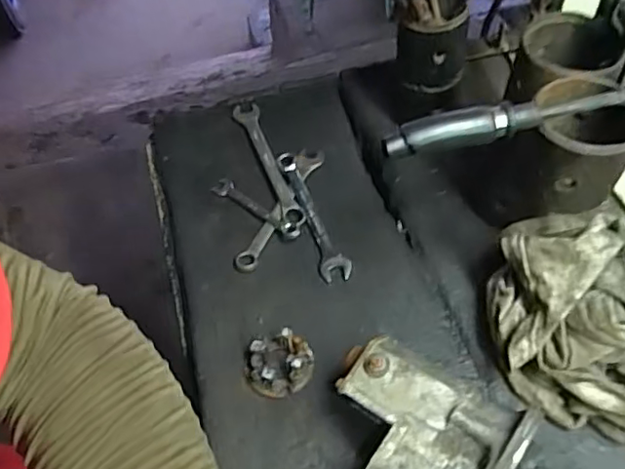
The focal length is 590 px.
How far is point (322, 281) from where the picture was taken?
69.7 cm

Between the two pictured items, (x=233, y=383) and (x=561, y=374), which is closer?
(x=561, y=374)

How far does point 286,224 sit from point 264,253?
45mm

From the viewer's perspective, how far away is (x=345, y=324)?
0.660 metres

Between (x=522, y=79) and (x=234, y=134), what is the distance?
1.317 feet

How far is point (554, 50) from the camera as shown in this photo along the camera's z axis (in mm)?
609

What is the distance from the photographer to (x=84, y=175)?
1.981 m

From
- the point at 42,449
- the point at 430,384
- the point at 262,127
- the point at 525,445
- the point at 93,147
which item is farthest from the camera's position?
the point at 93,147

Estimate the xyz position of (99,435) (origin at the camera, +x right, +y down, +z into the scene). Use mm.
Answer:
(-93, 88, 253)

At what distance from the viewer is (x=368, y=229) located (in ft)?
2.442

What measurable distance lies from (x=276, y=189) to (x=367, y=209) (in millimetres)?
120

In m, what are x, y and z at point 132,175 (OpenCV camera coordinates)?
(-0.598, -0.194, 1.933)

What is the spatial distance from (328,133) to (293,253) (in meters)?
0.199

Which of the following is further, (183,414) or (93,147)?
(93,147)

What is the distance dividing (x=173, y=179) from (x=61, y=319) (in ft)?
1.788

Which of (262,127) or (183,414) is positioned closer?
(183,414)

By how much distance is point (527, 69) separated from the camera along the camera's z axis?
554 mm

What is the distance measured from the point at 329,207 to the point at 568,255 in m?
0.317

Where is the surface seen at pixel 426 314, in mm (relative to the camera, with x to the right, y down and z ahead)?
(125, 88, 657)

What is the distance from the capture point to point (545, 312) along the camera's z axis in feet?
1.778

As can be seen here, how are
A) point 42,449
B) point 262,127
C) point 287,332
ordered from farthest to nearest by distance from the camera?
point 262,127, point 287,332, point 42,449

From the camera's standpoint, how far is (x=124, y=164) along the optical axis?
1.942m

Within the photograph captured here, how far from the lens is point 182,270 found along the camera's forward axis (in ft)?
2.363
